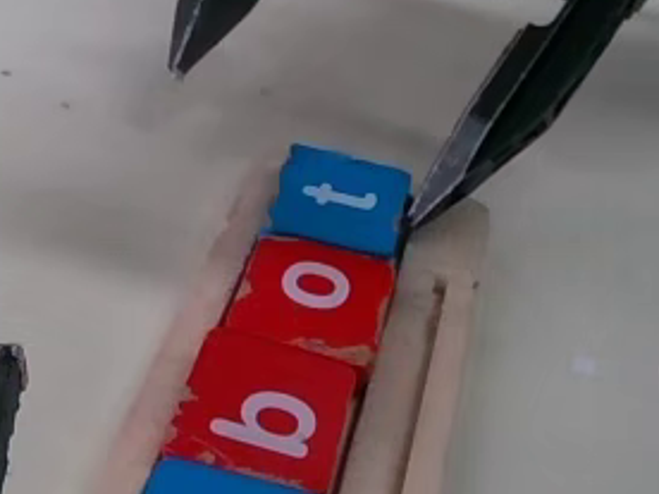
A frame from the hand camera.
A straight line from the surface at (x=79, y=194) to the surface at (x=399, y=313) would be 78 millimetres long.
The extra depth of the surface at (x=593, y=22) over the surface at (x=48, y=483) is 60 millimetres.
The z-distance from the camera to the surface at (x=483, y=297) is 211 millimetres.
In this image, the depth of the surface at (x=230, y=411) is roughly 169 millimetres.
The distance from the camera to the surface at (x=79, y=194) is 215 millimetres.
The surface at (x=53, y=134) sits 229 millimetres from the camera.
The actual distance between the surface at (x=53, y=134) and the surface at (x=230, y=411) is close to 97 millimetres.
